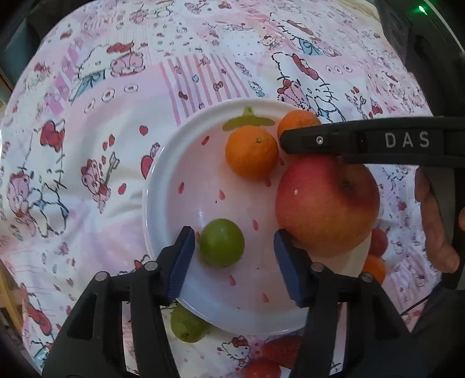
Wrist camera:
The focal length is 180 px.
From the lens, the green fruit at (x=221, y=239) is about 11 cm away.
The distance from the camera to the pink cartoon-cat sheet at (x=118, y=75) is 14 cm.
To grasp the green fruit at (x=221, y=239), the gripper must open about 3 cm.
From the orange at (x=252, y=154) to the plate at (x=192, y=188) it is 5 cm.
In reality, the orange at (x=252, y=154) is 4 cm wide.
